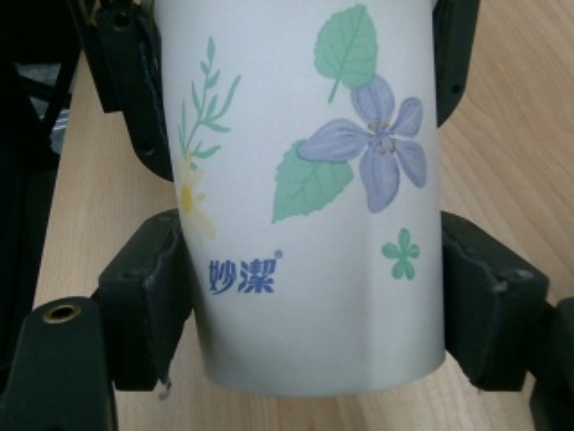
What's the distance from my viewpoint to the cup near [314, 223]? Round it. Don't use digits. six centimetres
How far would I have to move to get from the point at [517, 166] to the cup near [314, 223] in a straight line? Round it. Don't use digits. eighteen centimetres
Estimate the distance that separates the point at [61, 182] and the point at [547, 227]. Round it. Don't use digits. twenty-six centimetres
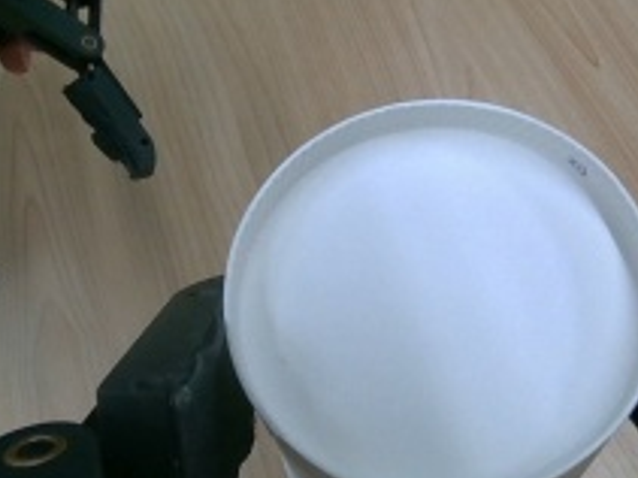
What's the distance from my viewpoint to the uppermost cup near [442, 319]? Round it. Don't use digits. eight centimetres
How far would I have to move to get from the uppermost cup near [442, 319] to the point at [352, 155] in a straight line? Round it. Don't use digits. three centimetres
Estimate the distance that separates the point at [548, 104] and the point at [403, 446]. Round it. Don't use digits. twenty-seven centimetres
